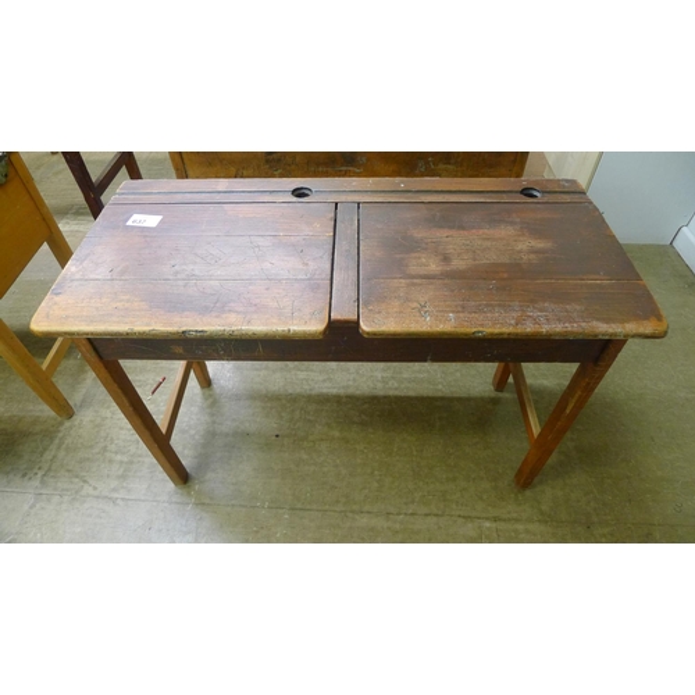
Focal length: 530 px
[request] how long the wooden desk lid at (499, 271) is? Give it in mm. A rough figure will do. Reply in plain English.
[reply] The estimated length of the wooden desk lid at (499, 271) is 490mm.
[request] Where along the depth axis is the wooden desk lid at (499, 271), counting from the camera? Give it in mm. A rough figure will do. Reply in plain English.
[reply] In camera coordinates, the wooden desk lid at (499, 271) has a depth of 913mm.
